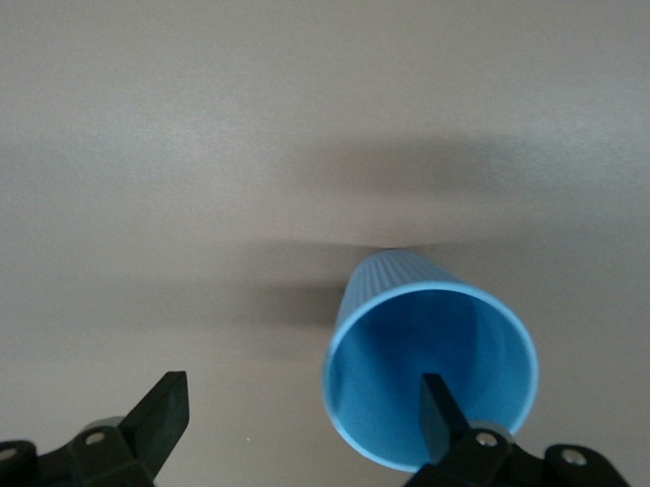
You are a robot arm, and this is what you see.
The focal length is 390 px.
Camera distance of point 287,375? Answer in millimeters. 264 mm.
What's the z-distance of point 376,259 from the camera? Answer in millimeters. 221 mm.
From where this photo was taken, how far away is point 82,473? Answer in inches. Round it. 3 in.
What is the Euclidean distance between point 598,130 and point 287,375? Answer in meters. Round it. 0.24 m.
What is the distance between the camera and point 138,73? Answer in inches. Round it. 9 in.
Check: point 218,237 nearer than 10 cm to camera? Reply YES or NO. NO.
